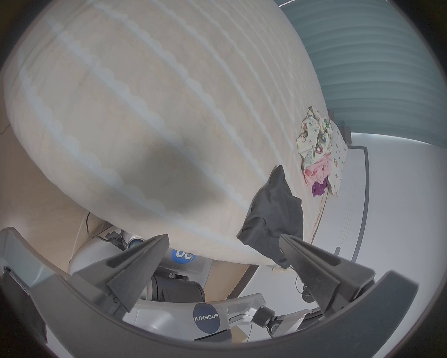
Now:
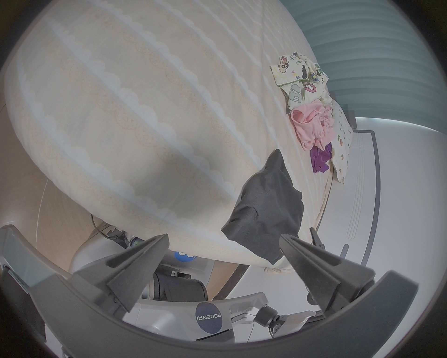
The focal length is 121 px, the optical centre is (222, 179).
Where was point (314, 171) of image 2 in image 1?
[313, 195]
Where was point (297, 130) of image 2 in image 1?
[305, 178]
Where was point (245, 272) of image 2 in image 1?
[255, 272]
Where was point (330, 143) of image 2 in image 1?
[327, 176]
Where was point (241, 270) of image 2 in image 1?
[251, 270]
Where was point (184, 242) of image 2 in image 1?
[252, 259]
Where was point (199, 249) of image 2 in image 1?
[256, 260]
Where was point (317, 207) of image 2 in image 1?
[314, 218]
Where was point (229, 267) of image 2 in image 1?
[241, 269]
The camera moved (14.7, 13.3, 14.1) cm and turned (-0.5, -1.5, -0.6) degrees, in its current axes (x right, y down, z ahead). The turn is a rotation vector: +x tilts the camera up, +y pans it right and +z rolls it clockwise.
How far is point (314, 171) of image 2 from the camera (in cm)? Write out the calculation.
In image 1: (313, 195)
Lens distortion: too large to triangulate
Depth by eye ≈ 46.0 cm
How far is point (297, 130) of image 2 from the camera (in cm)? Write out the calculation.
In image 1: (305, 178)
Lens distortion: too large to triangulate
Depth by eye ≈ 29.6 cm
